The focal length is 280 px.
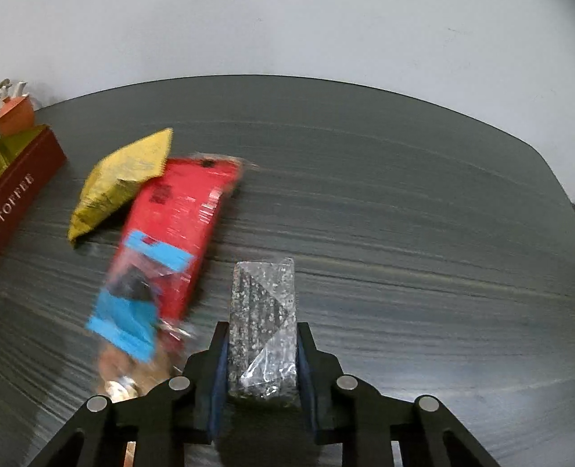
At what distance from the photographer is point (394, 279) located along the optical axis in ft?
0.515

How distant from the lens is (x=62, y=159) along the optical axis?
0.748 feet

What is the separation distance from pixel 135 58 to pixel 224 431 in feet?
1.612

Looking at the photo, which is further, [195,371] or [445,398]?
[445,398]

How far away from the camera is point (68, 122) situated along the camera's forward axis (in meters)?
0.302

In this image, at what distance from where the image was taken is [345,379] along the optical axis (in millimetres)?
74

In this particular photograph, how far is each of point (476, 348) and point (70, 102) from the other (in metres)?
0.661

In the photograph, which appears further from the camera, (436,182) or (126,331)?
(436,182)

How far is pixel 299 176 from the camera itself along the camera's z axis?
0.210 metres

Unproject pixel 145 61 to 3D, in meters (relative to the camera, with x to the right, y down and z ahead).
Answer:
(-0.216, -0.283, 0.339)

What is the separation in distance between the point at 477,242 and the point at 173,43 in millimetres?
449

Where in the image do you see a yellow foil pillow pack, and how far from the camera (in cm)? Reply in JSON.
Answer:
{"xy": [120, 180], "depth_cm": 15.1}

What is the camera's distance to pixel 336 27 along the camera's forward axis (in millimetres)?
289

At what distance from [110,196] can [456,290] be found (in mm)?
232

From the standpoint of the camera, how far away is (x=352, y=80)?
1.141 feet

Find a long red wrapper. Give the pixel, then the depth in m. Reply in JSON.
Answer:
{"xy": [182, 216], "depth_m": 0.141}

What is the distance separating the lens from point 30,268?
0.144m

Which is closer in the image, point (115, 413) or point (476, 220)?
point (115, 413)

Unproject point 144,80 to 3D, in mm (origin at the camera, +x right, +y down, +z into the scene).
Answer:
(-228, -262, 365)
